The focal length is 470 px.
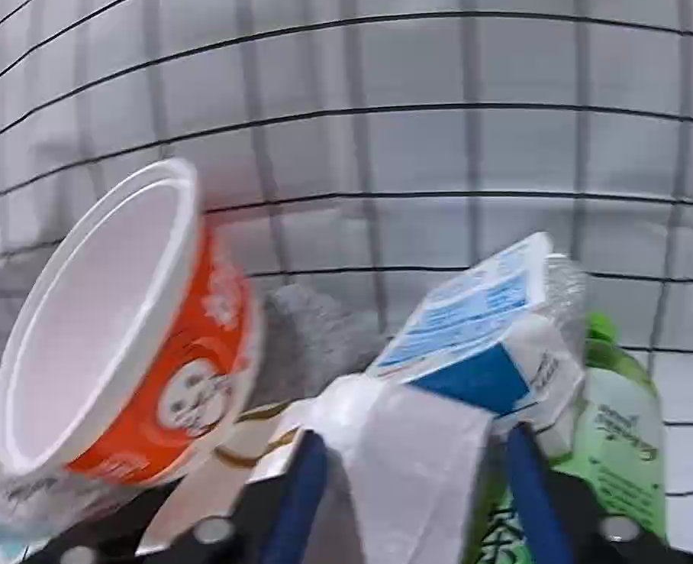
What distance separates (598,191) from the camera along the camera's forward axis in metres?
0.178

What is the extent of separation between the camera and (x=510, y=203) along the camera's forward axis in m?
0.192

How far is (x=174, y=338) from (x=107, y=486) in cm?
7.5

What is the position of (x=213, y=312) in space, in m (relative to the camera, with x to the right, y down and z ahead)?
(-0.047, 0.010, 0.160)

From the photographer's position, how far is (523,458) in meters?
0.094

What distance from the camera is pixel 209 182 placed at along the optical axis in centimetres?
21.2

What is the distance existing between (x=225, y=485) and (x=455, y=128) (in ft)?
0.544

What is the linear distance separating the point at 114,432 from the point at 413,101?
0.544 feet

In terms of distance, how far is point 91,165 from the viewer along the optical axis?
0.216 metres

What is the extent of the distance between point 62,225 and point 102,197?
1.59 inches

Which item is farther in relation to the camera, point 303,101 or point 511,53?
point 303,101

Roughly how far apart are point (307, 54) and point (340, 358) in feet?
0.415

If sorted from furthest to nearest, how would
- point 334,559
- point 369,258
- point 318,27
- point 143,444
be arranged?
point 369,258, point 318,27, point 143,444, point 334,559

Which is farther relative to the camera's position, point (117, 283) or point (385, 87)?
point (117, 283)

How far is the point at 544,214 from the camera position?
0.190 m

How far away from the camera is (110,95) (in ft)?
0.657

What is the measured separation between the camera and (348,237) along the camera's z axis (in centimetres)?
21.8

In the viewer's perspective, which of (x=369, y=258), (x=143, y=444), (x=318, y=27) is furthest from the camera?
(x=369, y=258)

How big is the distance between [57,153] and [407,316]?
0.212 m

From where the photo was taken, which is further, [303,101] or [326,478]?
[303,101]

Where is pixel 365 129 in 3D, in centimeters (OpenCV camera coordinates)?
(0.7, -6.4, 19.1)

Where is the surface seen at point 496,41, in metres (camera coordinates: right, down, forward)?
(0.056, -0.098, 0.164)

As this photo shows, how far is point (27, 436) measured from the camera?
0.523ft
